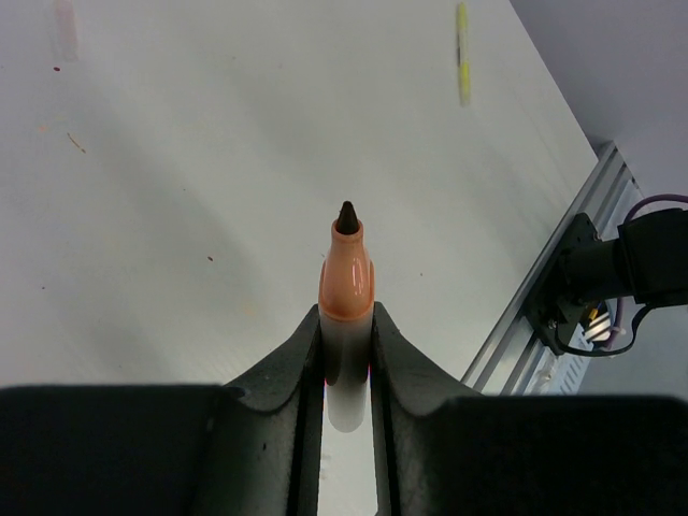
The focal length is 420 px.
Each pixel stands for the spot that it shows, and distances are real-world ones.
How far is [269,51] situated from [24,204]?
0.665ft

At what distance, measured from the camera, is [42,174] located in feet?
0.733

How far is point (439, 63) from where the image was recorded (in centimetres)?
44.6

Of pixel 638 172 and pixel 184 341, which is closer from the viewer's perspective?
pixel 184 341

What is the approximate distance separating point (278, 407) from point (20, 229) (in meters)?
0.221

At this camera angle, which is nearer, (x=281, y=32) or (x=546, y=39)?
(x=281, y=32)

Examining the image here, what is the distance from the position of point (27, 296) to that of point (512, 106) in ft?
1.683

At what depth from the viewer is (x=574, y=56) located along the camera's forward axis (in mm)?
616

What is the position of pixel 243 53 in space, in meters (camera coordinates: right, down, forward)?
(-0.079, -0.154, 0.312)

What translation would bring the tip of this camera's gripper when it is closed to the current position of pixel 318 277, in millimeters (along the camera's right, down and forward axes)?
(-21, -6, 155)

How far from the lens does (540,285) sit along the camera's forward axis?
17.31 inches

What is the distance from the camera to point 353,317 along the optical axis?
4.09 inches

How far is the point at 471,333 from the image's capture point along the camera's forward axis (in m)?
0.381

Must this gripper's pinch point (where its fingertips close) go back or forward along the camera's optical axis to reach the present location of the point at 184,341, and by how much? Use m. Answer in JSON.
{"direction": "forward", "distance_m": 0.095}

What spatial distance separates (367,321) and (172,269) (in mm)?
179

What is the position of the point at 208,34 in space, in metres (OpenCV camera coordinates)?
(-0.101, -0.161, 0.298)

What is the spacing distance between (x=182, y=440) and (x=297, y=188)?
11.34 inches

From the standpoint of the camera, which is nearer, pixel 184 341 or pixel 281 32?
pixel 184 341

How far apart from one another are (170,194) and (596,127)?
2.157ft

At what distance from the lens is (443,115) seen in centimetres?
42.9

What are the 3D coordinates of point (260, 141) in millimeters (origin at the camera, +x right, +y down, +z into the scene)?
(-64, -86, 303)

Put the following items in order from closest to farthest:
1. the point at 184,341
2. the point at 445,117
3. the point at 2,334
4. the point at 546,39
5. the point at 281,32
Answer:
the point at 2,334 < the point at 184,341 < the point at 281,32 < the point at 445,117 < the point at 546,39

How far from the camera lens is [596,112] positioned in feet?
2.109

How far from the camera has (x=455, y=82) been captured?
1.490 ft

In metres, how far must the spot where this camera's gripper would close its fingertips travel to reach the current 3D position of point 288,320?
0.142

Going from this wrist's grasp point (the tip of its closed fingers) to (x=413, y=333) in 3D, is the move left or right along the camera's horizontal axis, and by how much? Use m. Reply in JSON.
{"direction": "right", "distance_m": 0.053}

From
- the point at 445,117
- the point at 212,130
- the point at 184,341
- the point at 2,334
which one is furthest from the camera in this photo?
the point at 445,117
